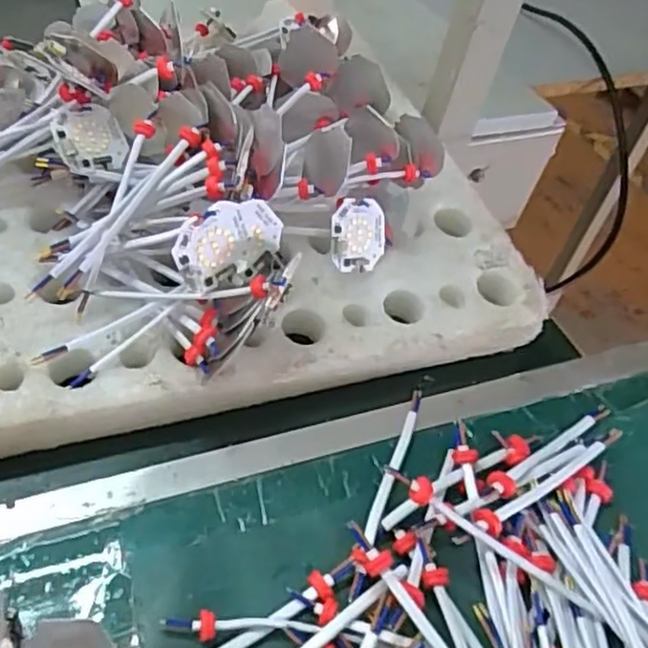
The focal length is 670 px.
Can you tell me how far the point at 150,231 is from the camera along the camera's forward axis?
378 millimetres

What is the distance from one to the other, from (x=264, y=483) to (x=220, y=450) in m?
0.031

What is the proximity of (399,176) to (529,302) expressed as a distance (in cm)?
11.9

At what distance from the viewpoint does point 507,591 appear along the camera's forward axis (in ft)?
1.192

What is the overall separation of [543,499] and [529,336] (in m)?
0.127

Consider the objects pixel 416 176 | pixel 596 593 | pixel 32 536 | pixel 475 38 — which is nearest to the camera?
pixel 32 536

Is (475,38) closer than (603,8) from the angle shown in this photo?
Yes

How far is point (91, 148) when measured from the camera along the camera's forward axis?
390 millimetres

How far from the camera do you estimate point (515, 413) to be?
1.474 ft

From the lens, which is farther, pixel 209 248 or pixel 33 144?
pixel 33 144

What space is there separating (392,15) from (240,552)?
63.0 cm

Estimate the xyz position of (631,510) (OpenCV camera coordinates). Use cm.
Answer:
(16.9, 10.2, 41.8)

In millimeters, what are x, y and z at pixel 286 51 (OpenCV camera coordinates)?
(-27, -202, 477)

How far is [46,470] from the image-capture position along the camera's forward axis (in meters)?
0.362

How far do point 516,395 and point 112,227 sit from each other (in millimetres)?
276

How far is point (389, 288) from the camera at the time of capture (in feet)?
1.477

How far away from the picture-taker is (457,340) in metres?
0.441

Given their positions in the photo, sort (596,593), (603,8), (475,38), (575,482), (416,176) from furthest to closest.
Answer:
(603,8) > (475,38) > (416,176) > (575,482) > (596,593)

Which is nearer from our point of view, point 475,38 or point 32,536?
point 32,536

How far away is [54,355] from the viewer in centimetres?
35.9

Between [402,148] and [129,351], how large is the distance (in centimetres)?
22.5

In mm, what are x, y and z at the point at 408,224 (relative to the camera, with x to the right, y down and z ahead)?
(57, -69, 466)

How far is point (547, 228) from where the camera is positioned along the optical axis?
208.6cm
